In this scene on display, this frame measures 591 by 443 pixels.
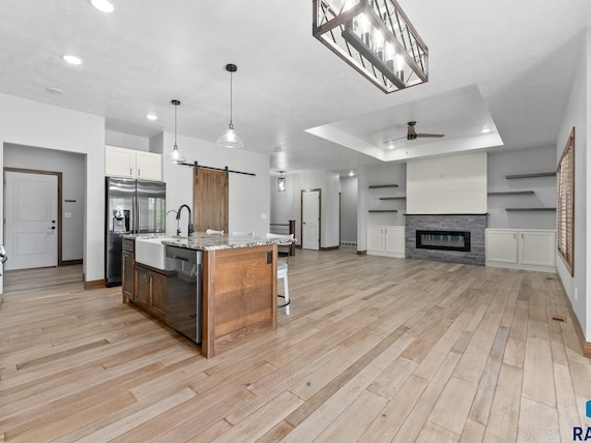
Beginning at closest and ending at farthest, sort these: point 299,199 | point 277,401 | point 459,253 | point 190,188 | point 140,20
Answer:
point 277,401 < point 140,20 < point 190,188 < point 459,253 < point 299,199

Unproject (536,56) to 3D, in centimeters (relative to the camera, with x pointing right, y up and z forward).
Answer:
(236, 162, 294)

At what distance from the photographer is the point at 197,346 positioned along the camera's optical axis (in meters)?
2.51

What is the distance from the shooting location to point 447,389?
193cm

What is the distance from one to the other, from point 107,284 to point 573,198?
6.18 meters

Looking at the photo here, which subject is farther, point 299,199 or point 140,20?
point 299,199

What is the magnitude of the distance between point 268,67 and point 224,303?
96.4 inches

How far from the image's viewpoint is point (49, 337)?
2.62 metres

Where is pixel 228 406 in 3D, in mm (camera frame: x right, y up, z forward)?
(-402, -1096, 1724)

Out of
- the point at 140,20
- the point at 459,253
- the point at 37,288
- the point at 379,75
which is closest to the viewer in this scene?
the point at 140,20

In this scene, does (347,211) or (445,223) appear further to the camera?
(347,211)

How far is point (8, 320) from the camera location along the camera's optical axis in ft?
9.84

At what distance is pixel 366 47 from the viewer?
1603mm

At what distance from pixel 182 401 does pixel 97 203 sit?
393 cm

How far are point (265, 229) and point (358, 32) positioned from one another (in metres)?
5.93

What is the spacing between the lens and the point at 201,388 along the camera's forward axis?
74.5 inches

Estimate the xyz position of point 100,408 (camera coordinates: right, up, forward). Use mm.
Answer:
(-1143, -1095, 1682)

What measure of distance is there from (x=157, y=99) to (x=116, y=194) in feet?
5.62

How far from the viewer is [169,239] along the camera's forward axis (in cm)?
292

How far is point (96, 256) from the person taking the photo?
449 cm

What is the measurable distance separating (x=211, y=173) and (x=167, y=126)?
4.28ft

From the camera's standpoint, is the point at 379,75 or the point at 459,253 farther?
the point at 459,253

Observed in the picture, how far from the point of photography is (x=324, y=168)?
9.30 meters
